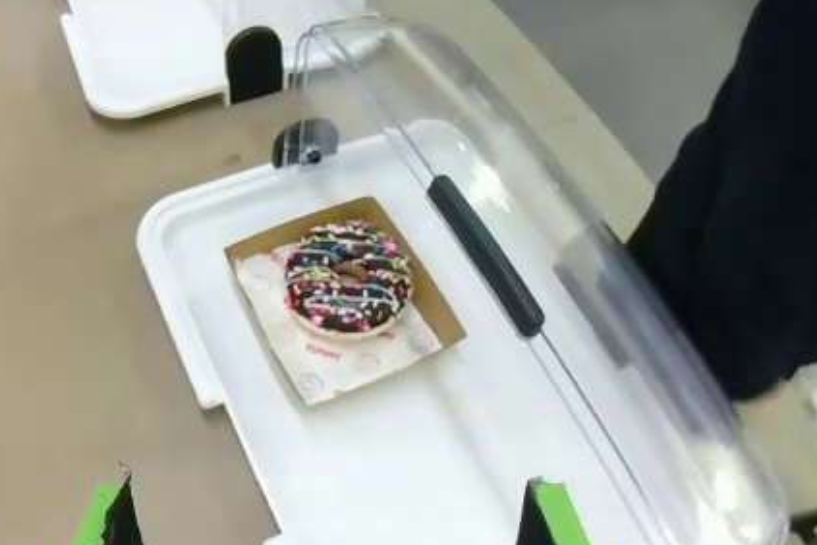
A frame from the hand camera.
**how wide would u say the chocolate sprinkled donut is
I need it in cm.**
8.9

